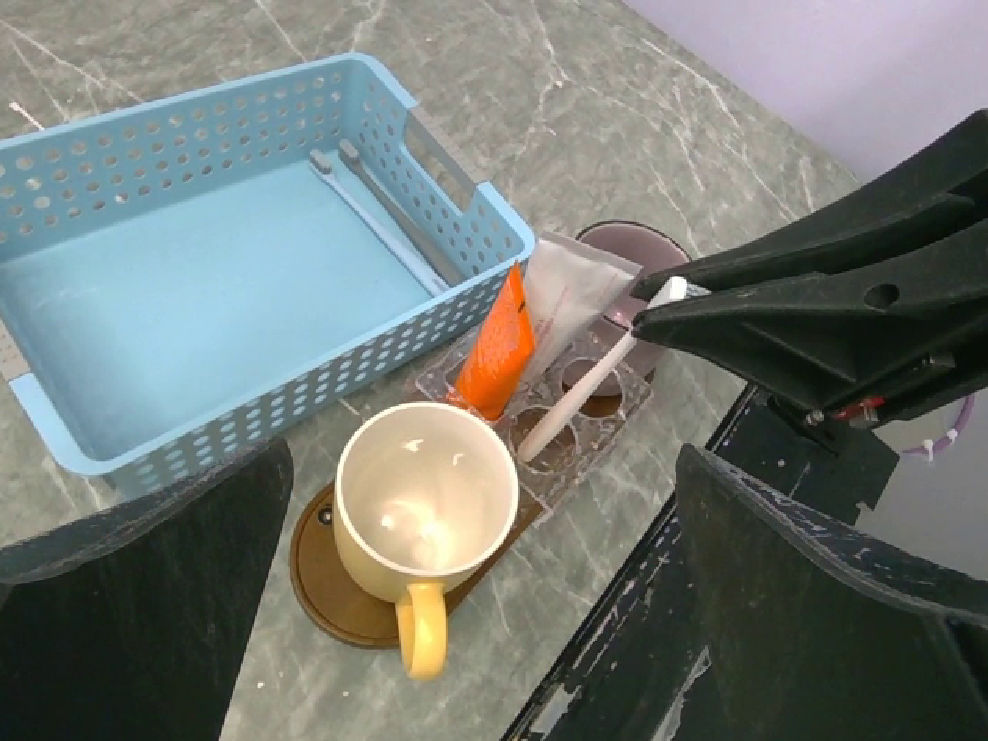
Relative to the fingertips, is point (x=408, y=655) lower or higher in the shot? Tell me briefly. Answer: In the shot, point (x=408, y=655) appears lower than the fingertips.
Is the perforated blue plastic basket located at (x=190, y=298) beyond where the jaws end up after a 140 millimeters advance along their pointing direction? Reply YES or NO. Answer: YES
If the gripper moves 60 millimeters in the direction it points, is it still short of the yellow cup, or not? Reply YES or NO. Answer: YES
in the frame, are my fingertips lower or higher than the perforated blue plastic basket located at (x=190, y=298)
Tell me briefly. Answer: In the frame, the fingertips appear lower than the perforated blue plastic basket located at (x=190, y=298).
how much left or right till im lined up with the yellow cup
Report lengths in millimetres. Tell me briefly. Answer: From here, 39 millimeters to the left.
